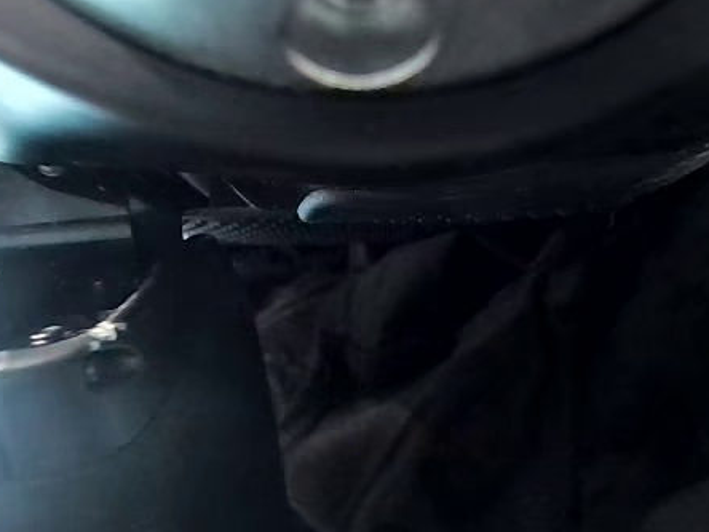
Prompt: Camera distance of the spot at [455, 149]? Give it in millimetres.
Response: 57 millimetres.

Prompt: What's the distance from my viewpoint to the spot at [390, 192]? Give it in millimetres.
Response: 67 millimetres.

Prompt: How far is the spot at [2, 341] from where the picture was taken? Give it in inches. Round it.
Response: 2 inches.

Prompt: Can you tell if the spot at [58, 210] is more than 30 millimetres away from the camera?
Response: Yep.

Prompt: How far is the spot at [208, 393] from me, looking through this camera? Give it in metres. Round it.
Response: 0.06 metres.

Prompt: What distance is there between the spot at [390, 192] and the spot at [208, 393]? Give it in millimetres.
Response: 36 millimetres.

